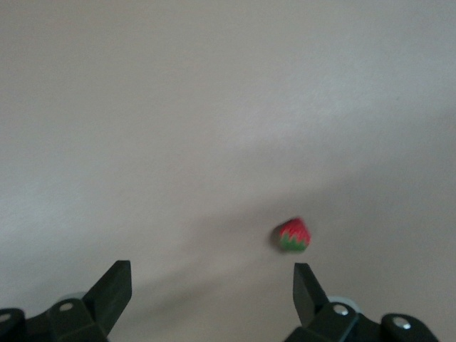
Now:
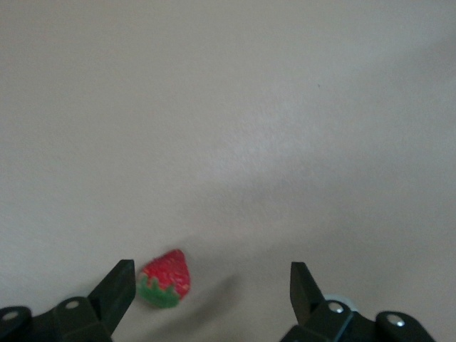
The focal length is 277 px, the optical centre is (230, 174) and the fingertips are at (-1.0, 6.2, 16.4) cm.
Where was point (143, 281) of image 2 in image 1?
[285, 238]
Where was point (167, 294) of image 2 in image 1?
[301, 244]
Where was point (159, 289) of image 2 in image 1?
[297, 241]
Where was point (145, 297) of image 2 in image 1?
[286, 247]
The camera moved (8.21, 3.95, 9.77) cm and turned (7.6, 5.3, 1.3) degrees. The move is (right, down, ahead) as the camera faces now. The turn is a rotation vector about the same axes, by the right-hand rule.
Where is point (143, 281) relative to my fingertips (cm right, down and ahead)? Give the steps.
In image 1: (285, 238)
Lens distortion: small
Without the rotation = (285, 238) rotated by (-7.6, -5.3, -1.3) degrees = (262, 276)
Shift in x = 262 - 143 = 119 px
Pixels from centre = 262 - 230 = 32 px
Depth = (focal length * move right - pixels from centre * move ahead) / shift = (277 * 8.21 - 32 * 9.77) / 119 = (2274.17 - 312.64) / 119 = 1961.53 / 119 = 16.5 cm
Right of the camera = (x - centre x) * depth / focal length = (143 - 230) * 16.5 / 277 = -5.2 cm
Down from the camera = (y - centre y) * depth / focal length = (281 - 174) * 16.5 / 277 = 6.4 cm
Offset = (right, down, depth) - fingertips = (-5.2, 6.4, 16.5) - (-1.0, 6.2, 16.4) = (-4.2, 0.2, 0.1) cm
Between the fingers? maybe
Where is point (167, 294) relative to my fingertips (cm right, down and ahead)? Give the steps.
In image 1: (301, 244)
Lens distortion: small
Without the rotation = (301, 244) rotated by (-7.6, -5.3, -1.3) degrees = (279, 281)
Shift in x = 279 - 167 = 112 px
Pixels from centre = 279 - 230 = 49 px
Depth = (focal length * move right - pixels from centre * move ahead) / shift = (277 * 8.21 - 49 * 9.77) / 112 = (2274.17 - 478.73) / 112 = 1795.44 / 112 = 16.0 cm
Right of the camera = (x - centre x) * depth / focal length = (167 - 230) * 16.0 / 277 = -3.6 cm
Down from the camera = (y - centre y) * depth / focal length = (294 - 174) * 16.0 / 277 = 6.9 cm
Offset = (right, down, depth) - fingertips = (-3.6, 6.9, 16.0) - (-1.0, 6.2, 16.4) = (-2.6, 0.7, -0.4) cm
Between the fingers? maybe
